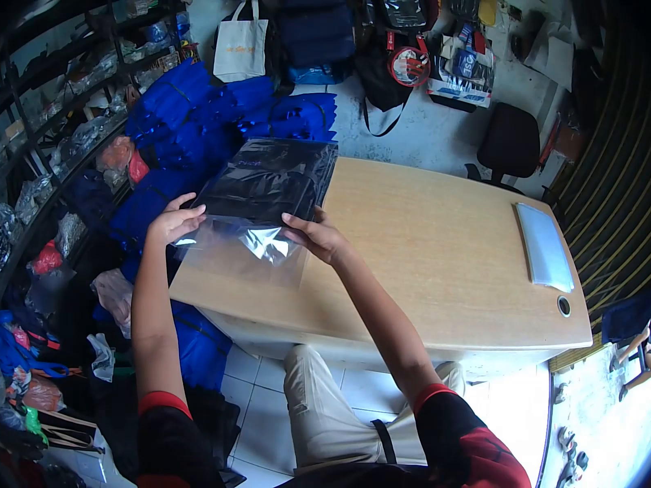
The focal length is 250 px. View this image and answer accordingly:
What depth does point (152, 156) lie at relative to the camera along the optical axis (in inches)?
38.94

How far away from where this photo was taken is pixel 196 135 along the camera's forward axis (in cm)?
103.9

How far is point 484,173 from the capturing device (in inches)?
59.45

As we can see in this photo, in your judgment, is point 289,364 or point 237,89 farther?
point 237,89

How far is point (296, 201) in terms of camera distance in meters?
0.510

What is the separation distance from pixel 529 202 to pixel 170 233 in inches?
47.03

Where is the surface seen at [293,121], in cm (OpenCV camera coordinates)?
(-11.7, -46.7, 87.1)

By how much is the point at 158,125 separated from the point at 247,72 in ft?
2.012

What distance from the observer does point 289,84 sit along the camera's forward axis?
1.287 meters

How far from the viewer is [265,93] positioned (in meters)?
1.138

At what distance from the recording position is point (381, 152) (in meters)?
1.631

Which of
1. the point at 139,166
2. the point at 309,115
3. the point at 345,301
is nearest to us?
the point at 345,301

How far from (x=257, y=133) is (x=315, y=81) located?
0.556m

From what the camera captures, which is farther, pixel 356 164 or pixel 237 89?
pixel 237 89

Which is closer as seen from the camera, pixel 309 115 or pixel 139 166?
pixel 309 115

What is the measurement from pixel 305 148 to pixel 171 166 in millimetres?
834

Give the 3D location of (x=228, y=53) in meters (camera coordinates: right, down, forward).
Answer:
(-0.519, -1.069, 1.013)

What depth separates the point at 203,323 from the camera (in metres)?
0.802

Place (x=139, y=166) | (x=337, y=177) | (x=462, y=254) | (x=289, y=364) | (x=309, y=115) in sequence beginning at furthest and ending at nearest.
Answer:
1. (x=139, y=166)
2. (x=309, y=115)
3. (x=337, y=177)
4. (x=289, y=364)
5. (x=462, y=254)

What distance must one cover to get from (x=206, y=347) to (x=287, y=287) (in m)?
0.622

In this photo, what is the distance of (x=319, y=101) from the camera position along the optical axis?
1.024 m

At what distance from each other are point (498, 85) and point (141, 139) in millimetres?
1929

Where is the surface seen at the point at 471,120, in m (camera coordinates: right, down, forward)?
(0.911, -0.777, 1.237)
